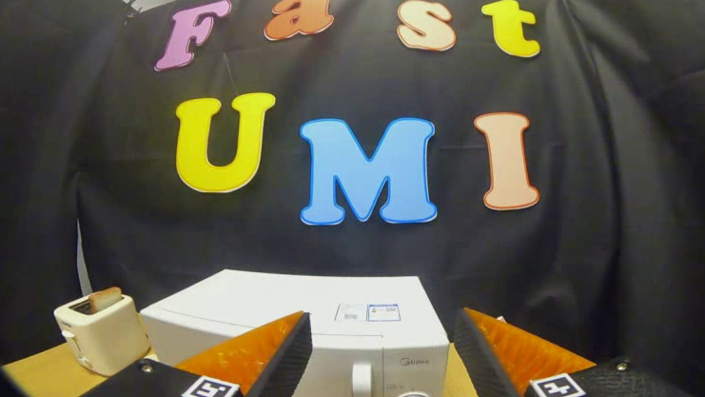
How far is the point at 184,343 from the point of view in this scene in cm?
29.4

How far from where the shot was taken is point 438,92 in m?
0.759

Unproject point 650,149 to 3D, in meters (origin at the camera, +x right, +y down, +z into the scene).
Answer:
(0.694, -0.129, 0.472)

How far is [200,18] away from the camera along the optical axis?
85.8 cm

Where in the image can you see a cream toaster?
(102,330)

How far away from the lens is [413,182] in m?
0.750

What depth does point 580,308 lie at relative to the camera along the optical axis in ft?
1.930

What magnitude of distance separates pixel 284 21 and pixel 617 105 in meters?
1.013

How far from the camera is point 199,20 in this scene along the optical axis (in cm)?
85.8

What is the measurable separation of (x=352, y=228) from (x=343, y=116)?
32.8 centimetres

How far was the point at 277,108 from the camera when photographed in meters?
0.804

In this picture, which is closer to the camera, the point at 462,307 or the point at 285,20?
the point at 462,307

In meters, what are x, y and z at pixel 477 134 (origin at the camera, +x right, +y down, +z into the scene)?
(0.316, -0.188, 0.737)

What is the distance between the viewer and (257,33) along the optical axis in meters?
0.831

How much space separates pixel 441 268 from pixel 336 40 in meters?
0.776

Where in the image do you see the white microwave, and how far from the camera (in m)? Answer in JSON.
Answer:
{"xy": [331, 352], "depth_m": 0.279}

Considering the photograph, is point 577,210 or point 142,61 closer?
point 577,210

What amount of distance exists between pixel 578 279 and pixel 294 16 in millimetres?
1194
